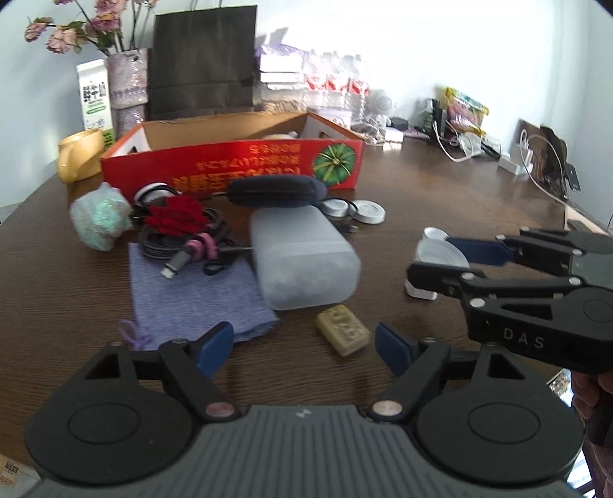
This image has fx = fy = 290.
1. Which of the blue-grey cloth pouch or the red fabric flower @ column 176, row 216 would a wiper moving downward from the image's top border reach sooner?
the red fabric flower
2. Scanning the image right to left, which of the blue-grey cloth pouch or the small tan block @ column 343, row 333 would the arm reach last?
the blue-grey cloth pouch
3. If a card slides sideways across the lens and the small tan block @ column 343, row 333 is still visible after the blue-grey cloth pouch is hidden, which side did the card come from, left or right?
left
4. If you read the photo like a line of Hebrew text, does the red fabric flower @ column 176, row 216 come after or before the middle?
after
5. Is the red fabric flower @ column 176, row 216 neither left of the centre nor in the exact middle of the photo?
no
